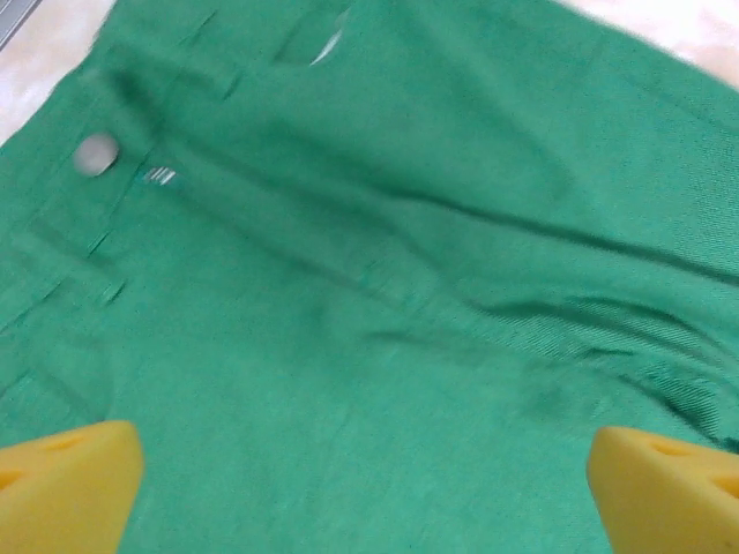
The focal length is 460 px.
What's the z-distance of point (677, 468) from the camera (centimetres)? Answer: 7.1cm.
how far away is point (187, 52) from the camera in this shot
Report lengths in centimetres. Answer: 23.7cm.
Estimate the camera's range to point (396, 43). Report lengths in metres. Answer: 0.251m.
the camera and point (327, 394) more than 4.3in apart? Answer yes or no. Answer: Yes.
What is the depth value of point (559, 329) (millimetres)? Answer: 235mm.
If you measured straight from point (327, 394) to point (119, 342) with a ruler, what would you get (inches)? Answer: 4.0in.
